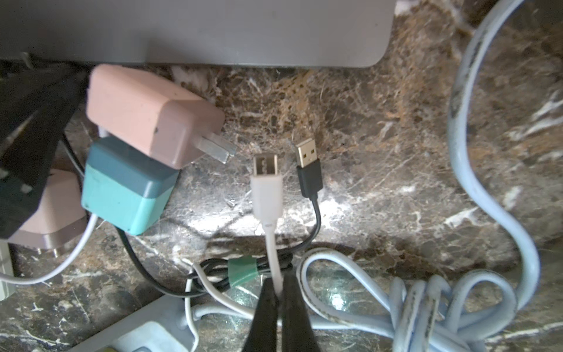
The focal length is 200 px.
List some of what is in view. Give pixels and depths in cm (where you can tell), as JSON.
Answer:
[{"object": "pink charger", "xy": [146, 115], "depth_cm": 8.4}, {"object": "white cable", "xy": [268, 194]}]

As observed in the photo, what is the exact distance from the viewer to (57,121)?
10.9 centimetres

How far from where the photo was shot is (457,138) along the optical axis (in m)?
0.10

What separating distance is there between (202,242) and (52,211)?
3.77 inches

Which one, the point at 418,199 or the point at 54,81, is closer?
the point at 54,81

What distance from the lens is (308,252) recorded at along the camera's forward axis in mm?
145

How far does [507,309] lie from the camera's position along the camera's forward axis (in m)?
0.13

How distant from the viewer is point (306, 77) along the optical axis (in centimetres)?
11.1

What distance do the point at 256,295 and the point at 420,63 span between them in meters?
0.19

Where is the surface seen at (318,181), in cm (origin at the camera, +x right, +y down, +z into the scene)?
(2.4, 0.4, 12.6)

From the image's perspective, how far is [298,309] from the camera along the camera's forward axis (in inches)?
2.84

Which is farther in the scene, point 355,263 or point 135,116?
point 355,263

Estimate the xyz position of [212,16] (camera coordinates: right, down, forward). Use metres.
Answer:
(-0.033, -0.071, 0.094)

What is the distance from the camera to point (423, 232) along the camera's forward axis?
137mm

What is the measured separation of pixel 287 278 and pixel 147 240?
13.0cm

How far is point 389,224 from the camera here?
13.7 cm

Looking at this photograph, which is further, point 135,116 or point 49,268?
point 49,268

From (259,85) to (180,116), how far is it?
0.163 feet
